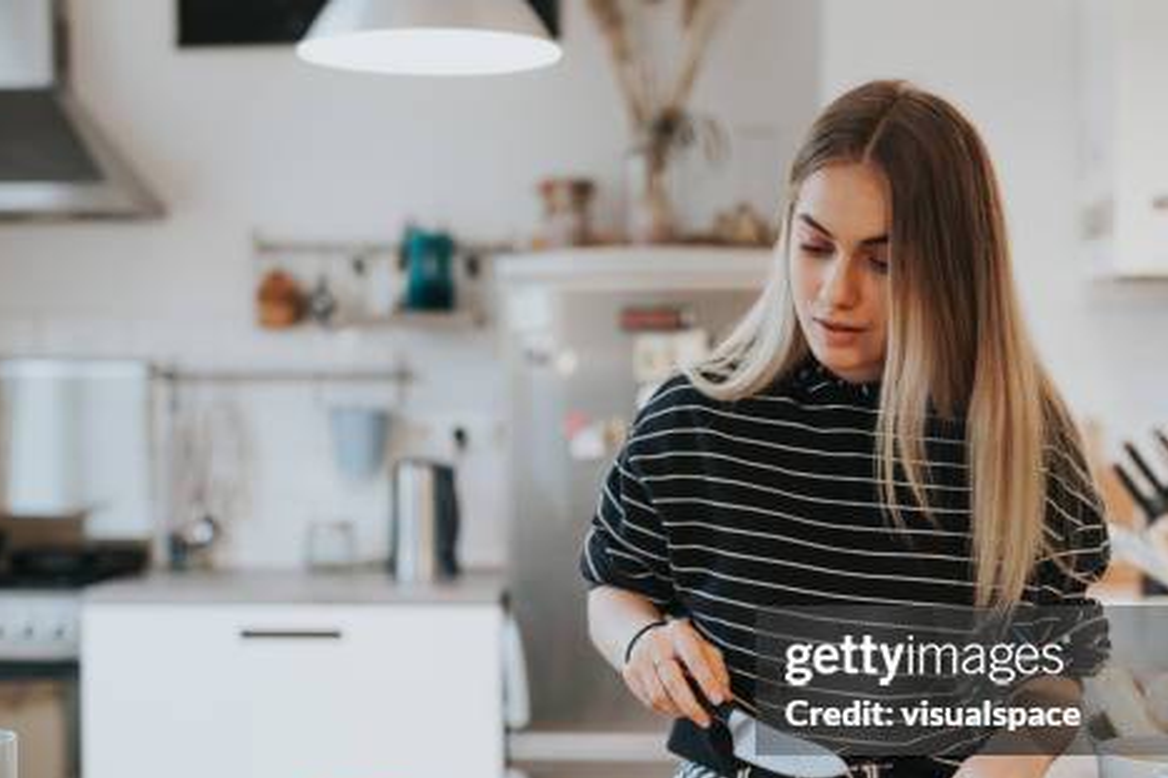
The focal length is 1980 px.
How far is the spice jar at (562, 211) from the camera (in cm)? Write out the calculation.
Edge pixels: (566, 176), (566, 246)
Actual span across the line of sight ≈ 17.1 cm
Span in pixels = 246 - 176 = 70 px
Depth = focal length × actual span / span in pixels = 1980 × 17.1 / 70 = 483.7 cm
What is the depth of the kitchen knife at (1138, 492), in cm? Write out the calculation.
Edge pixels: (1114, 462), (1157, 517)
Actual span across the line of sight ≈ 13.0 cm
Span in pixels = √((1157 - 1114)² + (517 - 462)²) = 70 px
Depth = focal length × actual span / span in pixels = 1980 × 13.0 / 70 = 367.7 cm
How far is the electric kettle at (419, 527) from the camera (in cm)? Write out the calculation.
Edge pixels: (424, 457), (423, 582)
Actual span across the line of sight ≈ 29.8 cm
Span in pixels = √((424 - 423)² + (582 - 457)²) = 125 px
Depth = focal length × actual span / span in pixels = 1980 × 29.8 / 125 = 472.0 cm
